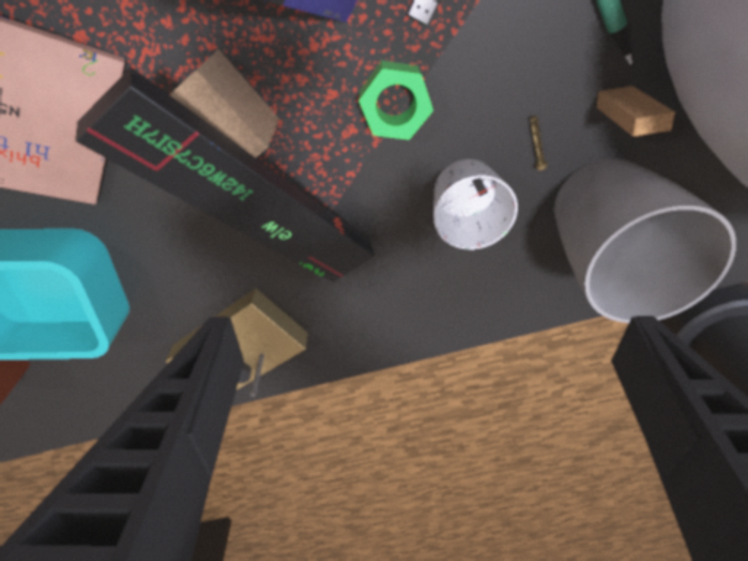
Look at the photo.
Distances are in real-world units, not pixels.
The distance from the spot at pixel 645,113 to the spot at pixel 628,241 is 113 mm.
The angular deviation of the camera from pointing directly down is 37 degrees.
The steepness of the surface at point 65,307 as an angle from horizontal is 0 degrees.
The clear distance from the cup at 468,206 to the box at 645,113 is 70 mm.
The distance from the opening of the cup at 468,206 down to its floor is 35 mm.
